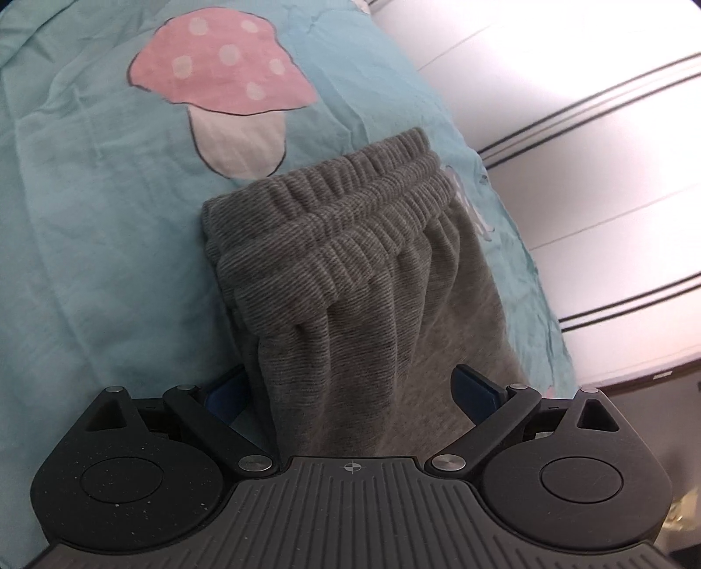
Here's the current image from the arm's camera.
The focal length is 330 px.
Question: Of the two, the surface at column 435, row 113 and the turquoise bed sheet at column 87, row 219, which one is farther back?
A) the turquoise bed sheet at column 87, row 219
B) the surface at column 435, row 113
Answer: B)

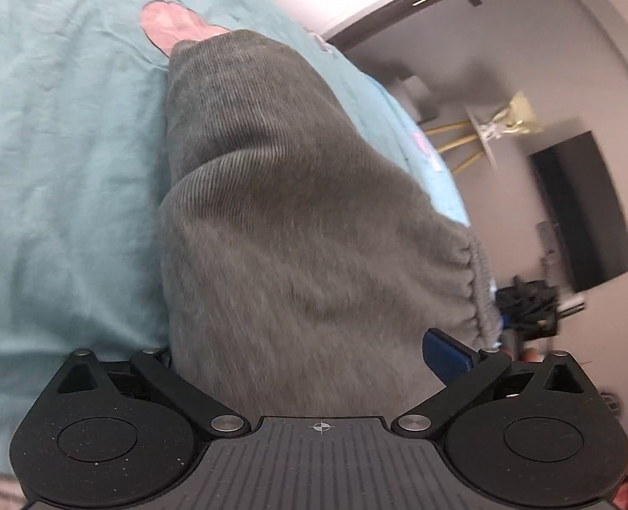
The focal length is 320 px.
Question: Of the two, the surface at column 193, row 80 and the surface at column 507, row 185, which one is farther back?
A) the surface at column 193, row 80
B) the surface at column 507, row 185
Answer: B)

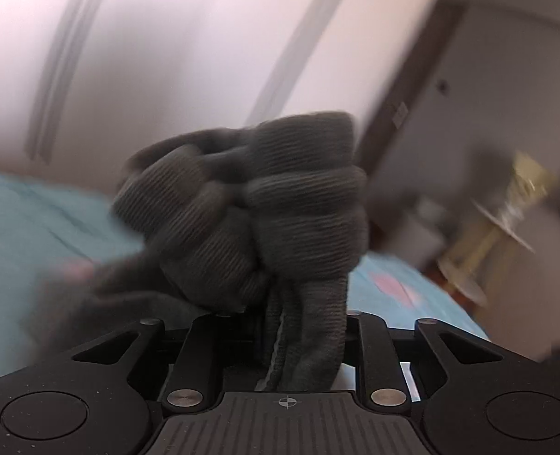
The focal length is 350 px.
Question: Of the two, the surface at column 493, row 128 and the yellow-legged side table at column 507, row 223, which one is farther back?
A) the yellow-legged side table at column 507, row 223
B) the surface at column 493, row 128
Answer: B)

